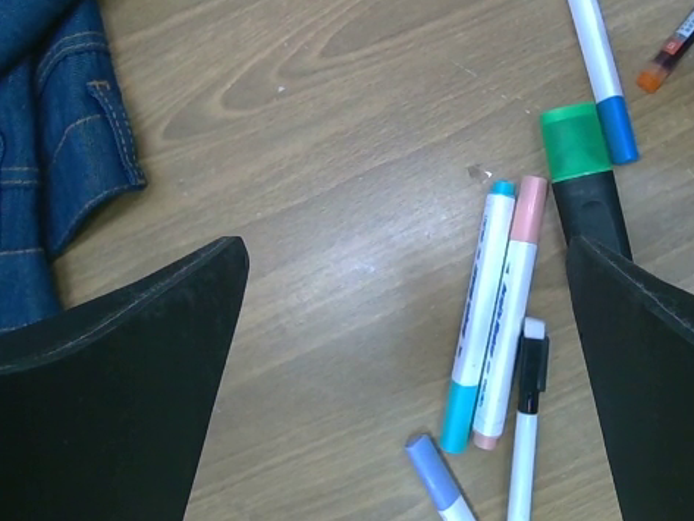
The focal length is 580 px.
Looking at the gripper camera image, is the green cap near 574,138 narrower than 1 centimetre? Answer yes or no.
No.
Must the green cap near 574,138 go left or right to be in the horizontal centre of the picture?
left
